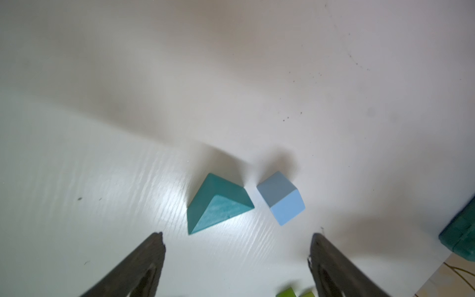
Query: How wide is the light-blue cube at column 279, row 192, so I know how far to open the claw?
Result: 0.029 meters
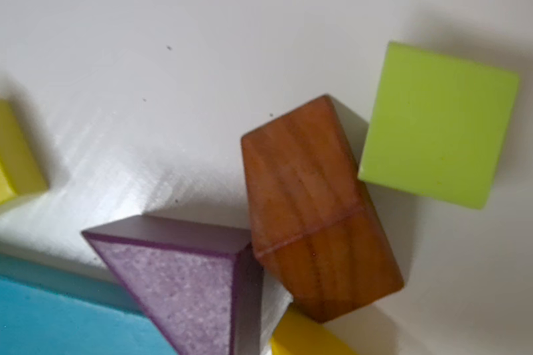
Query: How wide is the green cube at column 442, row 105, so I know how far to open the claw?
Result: 0.031 meters
